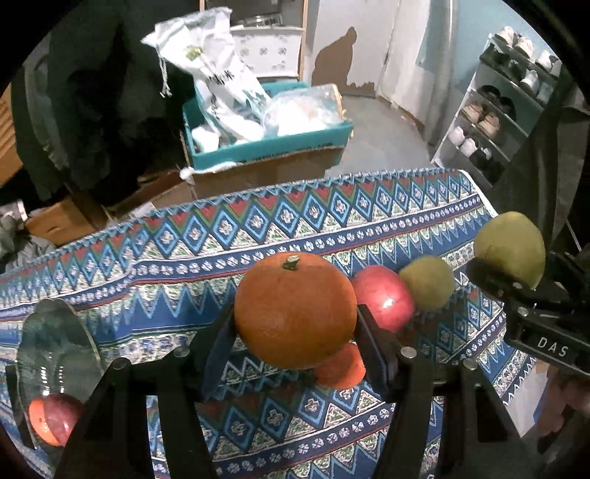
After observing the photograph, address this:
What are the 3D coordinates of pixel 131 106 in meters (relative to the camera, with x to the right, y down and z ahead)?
(-0.371, -0.325, 0.339)

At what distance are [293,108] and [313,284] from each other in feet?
1.486

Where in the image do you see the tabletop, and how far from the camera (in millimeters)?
(184, 280), 213 millimeters

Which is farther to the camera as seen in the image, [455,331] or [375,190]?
[375,190]

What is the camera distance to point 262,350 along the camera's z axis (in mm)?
90

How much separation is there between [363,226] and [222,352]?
246mm

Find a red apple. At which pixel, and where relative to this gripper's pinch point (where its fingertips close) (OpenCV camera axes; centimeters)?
(384, 302), offset (7.5, 1.0, 4.3)

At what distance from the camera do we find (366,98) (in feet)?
4.720

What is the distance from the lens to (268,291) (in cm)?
9.4

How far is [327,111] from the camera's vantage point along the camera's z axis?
1.395ft

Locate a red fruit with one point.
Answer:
[52, 420]

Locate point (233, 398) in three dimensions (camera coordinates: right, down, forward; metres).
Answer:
(-0.054, 0.135, 0.166)

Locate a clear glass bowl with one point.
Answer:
[55, 354]

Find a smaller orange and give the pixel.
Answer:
[341, 367]

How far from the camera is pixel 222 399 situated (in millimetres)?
163

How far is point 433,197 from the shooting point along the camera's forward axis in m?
0.321

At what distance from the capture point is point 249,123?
422 mm

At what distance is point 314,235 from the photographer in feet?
0.883

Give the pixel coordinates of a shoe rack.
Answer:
(498, 111)

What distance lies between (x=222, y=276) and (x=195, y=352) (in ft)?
0.537

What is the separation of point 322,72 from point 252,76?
1.148 metres

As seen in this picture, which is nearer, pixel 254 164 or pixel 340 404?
pixel 340 404

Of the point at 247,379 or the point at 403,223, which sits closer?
the point at 247,379
